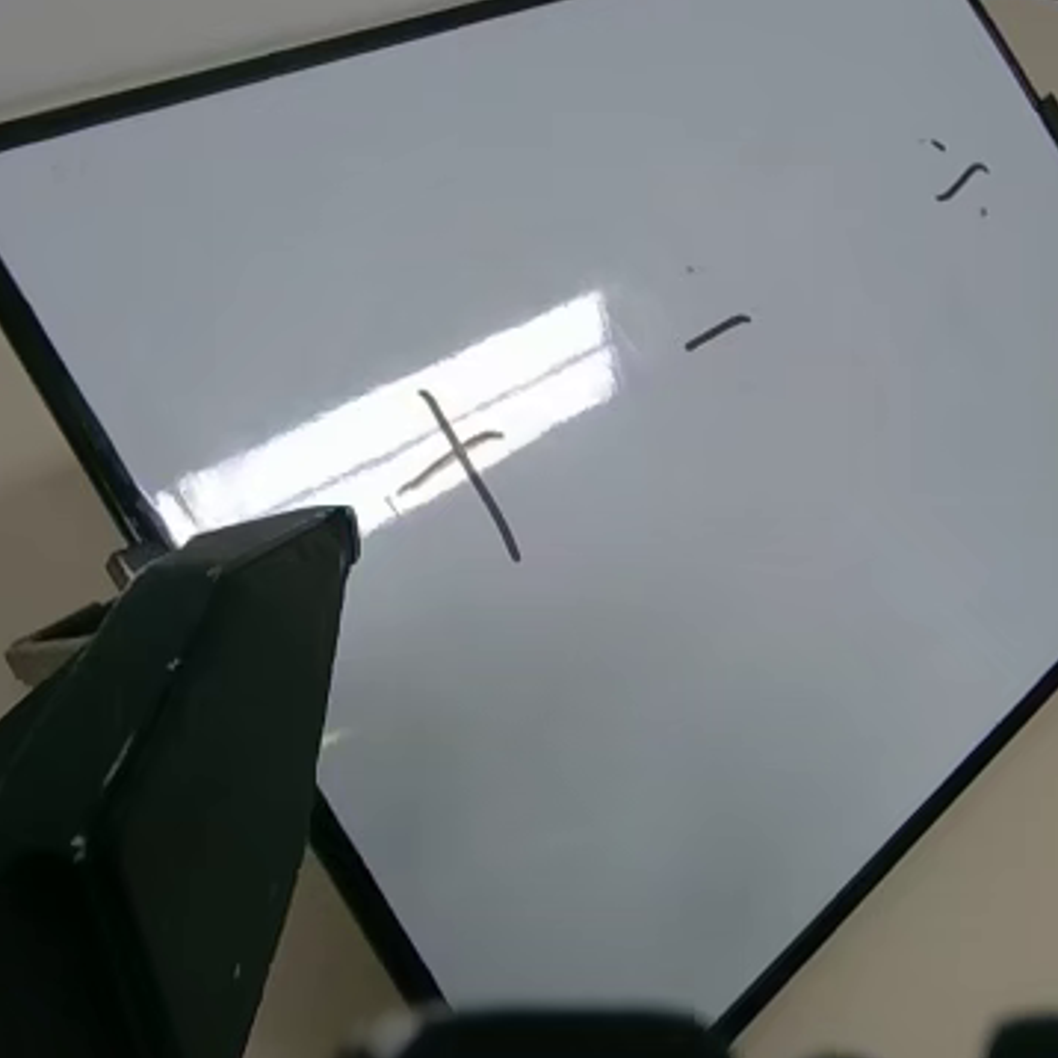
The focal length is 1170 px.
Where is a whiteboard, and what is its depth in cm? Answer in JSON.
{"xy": [716, 249], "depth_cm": 26.0}
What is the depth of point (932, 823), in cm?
23.9
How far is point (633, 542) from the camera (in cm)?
22.7
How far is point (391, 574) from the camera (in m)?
0.202
